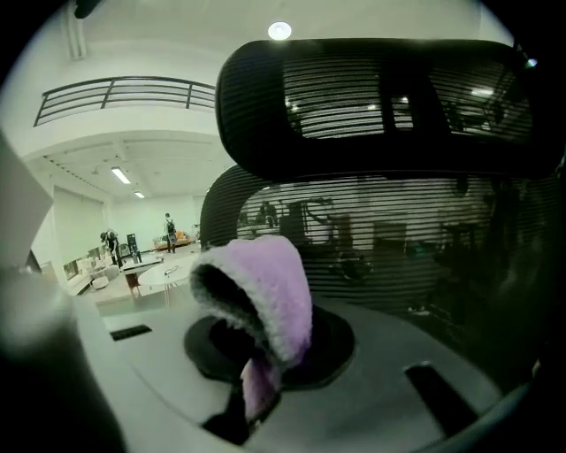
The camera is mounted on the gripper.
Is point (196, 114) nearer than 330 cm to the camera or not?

Yes.

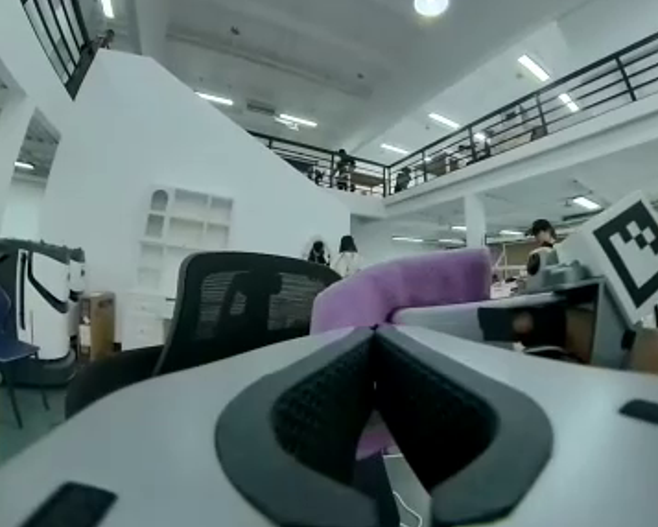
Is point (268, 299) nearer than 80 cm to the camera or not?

Yes.

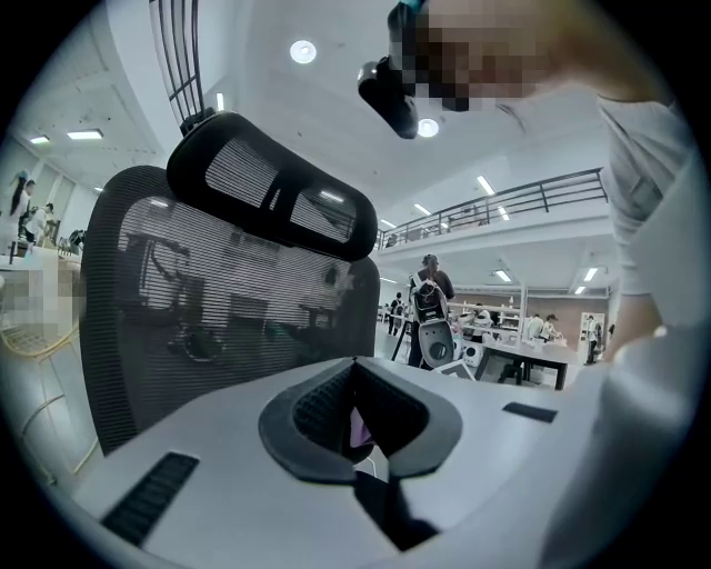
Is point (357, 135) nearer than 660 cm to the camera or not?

Yes.

